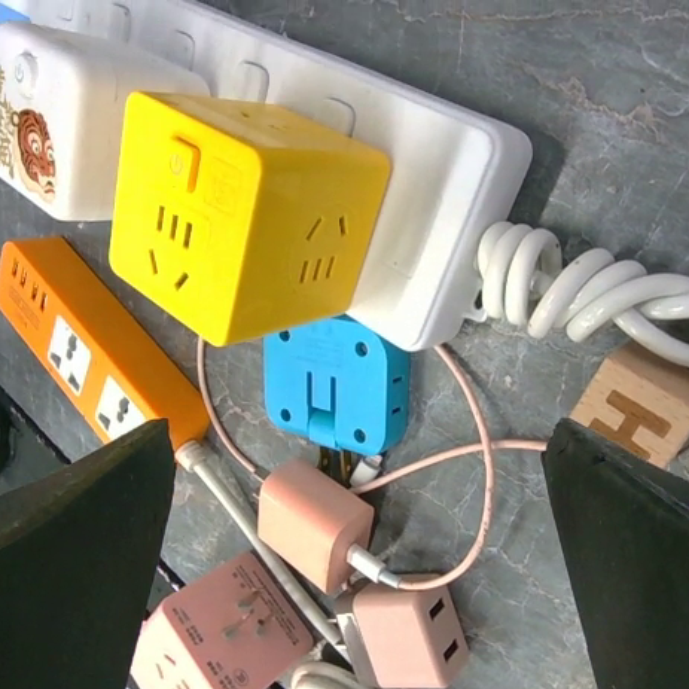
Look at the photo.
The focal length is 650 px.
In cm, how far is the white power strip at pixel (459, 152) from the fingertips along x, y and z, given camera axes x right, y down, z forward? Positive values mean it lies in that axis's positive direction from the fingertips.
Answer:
(3.0, -7.9, 4.5)
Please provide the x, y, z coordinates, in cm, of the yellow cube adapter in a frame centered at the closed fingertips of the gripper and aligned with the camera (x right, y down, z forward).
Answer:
(-2.9, -6.1, 1.8)
